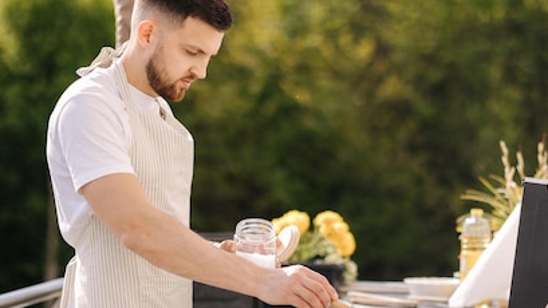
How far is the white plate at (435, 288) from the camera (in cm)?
387.5
